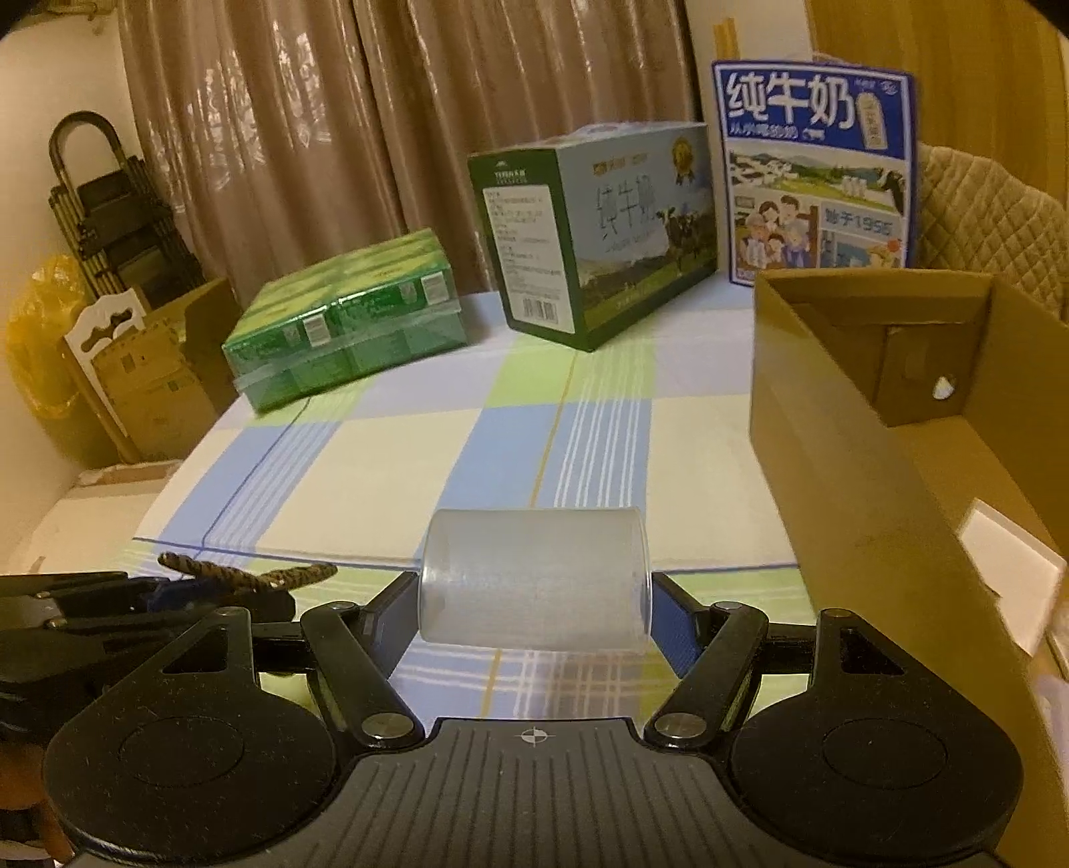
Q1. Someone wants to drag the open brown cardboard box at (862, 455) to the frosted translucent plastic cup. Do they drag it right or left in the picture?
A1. Left.

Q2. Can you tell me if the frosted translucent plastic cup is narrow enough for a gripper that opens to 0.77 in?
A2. No.

